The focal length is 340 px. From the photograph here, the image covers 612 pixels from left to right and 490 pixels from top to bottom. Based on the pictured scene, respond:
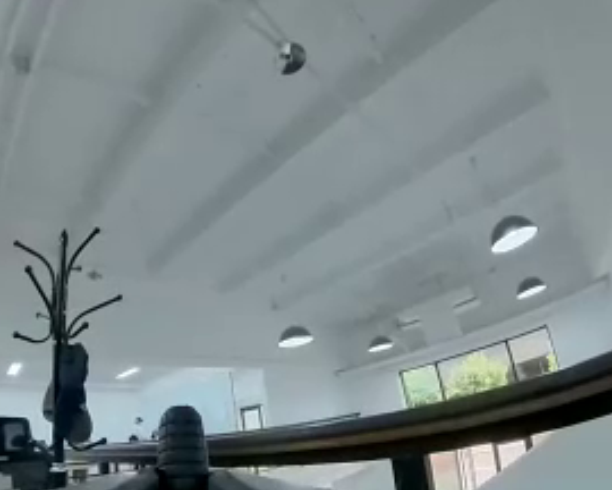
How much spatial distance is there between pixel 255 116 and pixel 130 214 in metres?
2.170

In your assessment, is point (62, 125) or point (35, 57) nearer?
point (35, 57)

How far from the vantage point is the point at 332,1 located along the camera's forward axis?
9.956 feet

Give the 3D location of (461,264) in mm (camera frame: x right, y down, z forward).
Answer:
(3255, 335, 7471)

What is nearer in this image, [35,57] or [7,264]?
[35,57]

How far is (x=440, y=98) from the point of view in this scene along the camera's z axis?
4.280 metres

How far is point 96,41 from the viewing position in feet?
8.185

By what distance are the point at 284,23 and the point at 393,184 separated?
2.856m

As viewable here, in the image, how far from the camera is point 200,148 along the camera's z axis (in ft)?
13.048

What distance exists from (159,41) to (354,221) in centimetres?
387.8

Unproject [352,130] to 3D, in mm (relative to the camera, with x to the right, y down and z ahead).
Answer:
(605, -1400, 4415)

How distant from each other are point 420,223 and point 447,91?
248.6 cm

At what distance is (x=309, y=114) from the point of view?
13.438ft

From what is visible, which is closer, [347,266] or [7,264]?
[7,264]

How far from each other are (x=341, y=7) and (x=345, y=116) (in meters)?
1.290

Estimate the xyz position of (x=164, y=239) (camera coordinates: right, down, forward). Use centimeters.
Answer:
(-217.3, -13.2, 508.3)

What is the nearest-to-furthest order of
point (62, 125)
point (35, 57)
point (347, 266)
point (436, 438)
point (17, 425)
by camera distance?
point (436, 438) < point (17, 425) < point (35, 57) < point (62, 125) < point (347, 266)

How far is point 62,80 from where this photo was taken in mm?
2588

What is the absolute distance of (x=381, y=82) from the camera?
389.2 centimetres

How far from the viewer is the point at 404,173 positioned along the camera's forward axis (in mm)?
5262

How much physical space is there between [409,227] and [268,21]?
4277mm

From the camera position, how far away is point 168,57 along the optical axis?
293.2cm

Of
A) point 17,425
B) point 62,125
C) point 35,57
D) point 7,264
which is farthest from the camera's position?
point 7,264
